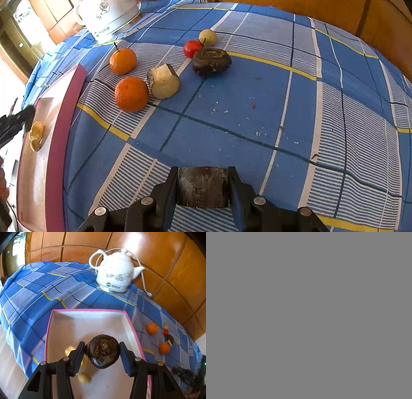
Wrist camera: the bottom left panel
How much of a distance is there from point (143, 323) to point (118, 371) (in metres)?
0.17

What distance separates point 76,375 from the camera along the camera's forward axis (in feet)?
0.35

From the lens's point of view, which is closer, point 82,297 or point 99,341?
point 99,341

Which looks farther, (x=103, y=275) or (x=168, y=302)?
(x=168, y=302)

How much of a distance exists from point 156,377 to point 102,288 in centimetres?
32.0

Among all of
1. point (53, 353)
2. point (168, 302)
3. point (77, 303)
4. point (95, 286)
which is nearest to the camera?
point (53, 353)

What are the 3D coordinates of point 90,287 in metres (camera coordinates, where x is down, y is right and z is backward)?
(-0.113, -0.048, -0.303)

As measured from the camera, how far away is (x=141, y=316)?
0.871 feet

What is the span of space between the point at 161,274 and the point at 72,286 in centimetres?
46.5

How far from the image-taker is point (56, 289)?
239 millimetres

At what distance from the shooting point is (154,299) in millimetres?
435

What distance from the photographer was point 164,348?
7.04 inches

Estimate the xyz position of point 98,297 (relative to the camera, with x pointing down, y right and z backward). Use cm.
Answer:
(-6.1, -1.7, -26.9)

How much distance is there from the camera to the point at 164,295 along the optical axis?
0.39 meters

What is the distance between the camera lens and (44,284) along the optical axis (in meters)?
0.26

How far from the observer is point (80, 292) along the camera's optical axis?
0.861 ft

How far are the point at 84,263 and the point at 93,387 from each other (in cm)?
63.6

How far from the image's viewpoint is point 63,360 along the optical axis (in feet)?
0.21

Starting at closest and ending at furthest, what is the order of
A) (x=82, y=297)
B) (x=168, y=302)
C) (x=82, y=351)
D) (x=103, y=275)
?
1. (x=82, y=351)
2. (x=82, y=297)
3. (x=103, y=275)
4. (x=168, y=302)

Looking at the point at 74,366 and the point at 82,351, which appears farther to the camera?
the point at 82,351

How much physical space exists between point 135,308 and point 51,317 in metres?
0.26

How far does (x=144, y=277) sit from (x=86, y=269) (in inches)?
13.56

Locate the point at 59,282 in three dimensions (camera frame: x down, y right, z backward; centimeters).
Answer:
(-12.9, -16.3, -25.5)
